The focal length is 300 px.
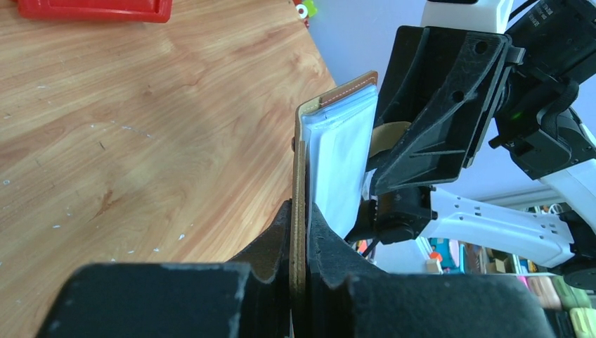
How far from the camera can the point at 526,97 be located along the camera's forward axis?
26.7 cm

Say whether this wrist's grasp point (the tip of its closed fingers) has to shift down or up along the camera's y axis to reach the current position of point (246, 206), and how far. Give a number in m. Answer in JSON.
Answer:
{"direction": "down", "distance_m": 0.023}

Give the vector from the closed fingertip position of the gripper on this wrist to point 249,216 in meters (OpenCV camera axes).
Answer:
(-0.062, 0.035, 0.208)

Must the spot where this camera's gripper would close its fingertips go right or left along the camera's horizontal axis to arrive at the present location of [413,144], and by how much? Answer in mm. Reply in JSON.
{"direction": "right", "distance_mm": 71}

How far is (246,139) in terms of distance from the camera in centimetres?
38.5

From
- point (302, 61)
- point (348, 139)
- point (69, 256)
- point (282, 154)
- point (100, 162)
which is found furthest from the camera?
point (302, 61)

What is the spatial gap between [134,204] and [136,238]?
0.093 feet

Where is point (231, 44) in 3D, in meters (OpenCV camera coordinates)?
(-0.097, -0.172, 0.408)

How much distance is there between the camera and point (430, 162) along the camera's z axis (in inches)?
8.73

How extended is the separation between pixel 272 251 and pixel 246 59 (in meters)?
0.391

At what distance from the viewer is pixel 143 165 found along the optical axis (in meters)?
0.270

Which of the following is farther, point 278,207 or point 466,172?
point 466,172

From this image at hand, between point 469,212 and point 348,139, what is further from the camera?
point 469,212

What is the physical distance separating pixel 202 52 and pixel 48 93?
0.577 ft

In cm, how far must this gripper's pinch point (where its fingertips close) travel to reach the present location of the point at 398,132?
9.8

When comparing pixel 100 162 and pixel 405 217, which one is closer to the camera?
pixel 100 162

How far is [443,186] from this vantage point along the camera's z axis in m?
0.733

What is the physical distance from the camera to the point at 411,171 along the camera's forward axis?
209mm

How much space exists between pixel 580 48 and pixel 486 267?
4.601 m

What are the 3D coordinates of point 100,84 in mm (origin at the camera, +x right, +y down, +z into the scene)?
(-174, -75, 257)

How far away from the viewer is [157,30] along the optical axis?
0.317 metres

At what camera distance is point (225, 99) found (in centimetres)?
37.5

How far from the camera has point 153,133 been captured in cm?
28.6

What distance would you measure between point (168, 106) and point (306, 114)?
0.227 meters

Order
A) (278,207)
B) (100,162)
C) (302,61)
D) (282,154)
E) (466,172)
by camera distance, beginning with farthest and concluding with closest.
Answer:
(466,172), (302,61), (282,154), (278,207), (100,162)

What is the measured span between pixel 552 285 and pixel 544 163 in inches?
164.00

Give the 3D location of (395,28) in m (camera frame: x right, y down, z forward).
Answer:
(0.180, -0.281, 0.593)
